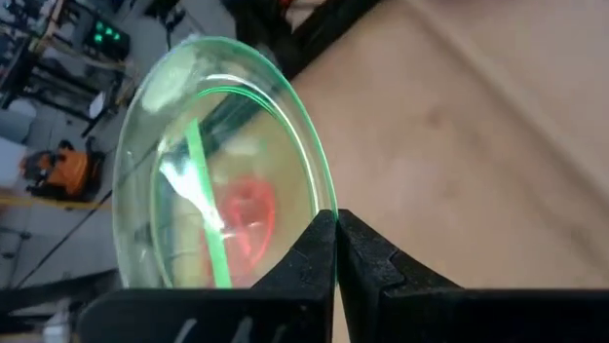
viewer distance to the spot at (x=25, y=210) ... 458.7 cm
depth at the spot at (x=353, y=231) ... 8.7 cm
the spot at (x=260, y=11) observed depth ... 43.4 cm
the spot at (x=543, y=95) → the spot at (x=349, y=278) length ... 24.3 cm
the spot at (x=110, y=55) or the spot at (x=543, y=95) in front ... the spot at (x=543, y=95)
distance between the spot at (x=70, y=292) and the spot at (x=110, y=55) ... 334.5 cm
